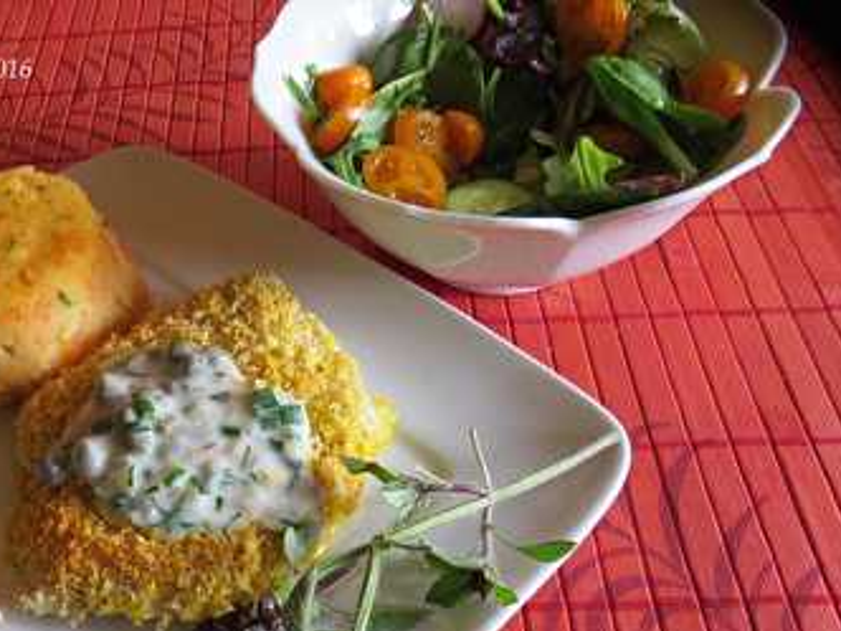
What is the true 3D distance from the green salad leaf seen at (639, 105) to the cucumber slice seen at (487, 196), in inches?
Approximately 2.4 in.
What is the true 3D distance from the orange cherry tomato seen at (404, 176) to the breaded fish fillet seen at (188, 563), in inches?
Approximately 6.2 in.
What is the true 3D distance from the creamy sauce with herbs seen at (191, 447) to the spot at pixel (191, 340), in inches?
Approximately 1.9 in.
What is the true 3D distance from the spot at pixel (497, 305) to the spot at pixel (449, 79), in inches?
Approximately 3.4 in.
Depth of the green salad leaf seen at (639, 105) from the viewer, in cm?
I'd say 55.4 cm.
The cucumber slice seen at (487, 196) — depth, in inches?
Depth: 22.1 in.
